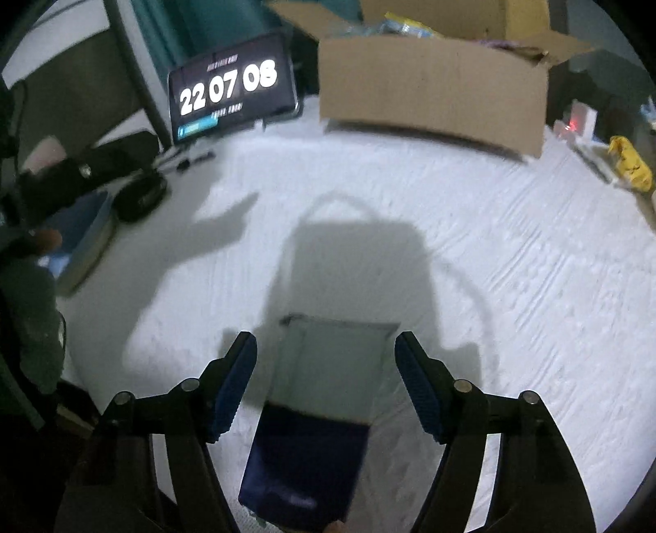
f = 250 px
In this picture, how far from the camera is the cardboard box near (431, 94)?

Looks like 19.9 centimeters.

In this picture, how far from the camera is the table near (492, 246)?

Looks like 15.4 centimeters.

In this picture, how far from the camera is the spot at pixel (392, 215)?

Looks like 18.9 centimeters.

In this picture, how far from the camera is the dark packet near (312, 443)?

Looks like 10.3 centimeters.

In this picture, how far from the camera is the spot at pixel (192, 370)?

Looks like 13.8 centimeters.

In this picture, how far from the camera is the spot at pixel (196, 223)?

Looks like 23.1 centimeters.

